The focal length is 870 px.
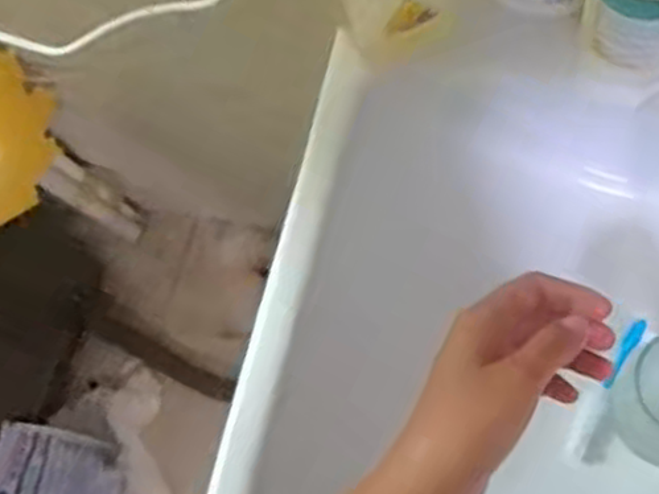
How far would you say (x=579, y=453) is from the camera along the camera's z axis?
1.975 feet

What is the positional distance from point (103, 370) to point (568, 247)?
0.98 metres

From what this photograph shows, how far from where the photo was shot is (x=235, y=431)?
1.766 feet

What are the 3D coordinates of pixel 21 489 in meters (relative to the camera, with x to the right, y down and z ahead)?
(-0.385, 0.316, 1.337)

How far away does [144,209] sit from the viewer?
5.031 feet

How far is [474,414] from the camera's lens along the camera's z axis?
37.9cm

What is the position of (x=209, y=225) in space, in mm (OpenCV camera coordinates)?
(-182, -41, 1546)

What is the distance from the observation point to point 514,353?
1.280 feet

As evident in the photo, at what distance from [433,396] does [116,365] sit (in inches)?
44.19

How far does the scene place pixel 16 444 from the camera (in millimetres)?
1321

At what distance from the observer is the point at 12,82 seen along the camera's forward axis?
1.01 meters

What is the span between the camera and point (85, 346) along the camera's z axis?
1.43m

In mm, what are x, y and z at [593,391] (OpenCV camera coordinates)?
(189, 104, 604)

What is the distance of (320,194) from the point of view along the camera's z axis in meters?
0.58
